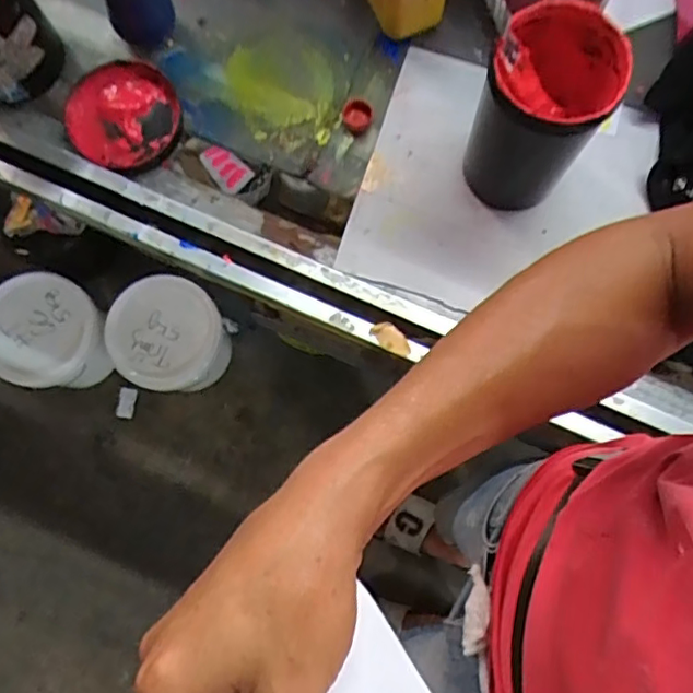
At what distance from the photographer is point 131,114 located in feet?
2.059

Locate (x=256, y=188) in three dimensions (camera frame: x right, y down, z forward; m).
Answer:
(-0.160, -0.281, 1.156)

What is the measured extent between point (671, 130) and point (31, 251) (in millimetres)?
1044

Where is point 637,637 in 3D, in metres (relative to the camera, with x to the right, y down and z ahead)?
(0.146, 0.146, 0.325)

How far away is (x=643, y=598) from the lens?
339 millimetres

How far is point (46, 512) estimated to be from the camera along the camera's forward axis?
1309 millimetres

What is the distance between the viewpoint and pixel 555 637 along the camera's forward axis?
1.222ft

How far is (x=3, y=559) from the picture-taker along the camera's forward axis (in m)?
1.287

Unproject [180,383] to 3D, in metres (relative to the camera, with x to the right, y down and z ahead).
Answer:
(-0.304, 0.067, 1.196)

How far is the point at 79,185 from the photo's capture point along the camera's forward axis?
0.595m

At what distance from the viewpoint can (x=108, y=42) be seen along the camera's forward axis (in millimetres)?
641

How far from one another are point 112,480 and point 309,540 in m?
1.192

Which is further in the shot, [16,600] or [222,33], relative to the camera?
[16,600]

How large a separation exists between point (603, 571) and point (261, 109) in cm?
50.4

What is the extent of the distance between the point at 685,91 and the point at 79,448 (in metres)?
1.209

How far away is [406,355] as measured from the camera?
1.892 ft

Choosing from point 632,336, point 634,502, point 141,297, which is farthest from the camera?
point 141,297

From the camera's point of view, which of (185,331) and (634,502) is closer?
(634,502)

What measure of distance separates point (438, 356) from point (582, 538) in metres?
0.175

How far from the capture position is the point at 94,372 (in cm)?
122.0

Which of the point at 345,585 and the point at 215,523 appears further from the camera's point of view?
the point at 215,523

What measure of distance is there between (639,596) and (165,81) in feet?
1.898

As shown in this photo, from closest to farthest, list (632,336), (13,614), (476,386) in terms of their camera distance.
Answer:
(476,386) → (632,336) → (13,614)
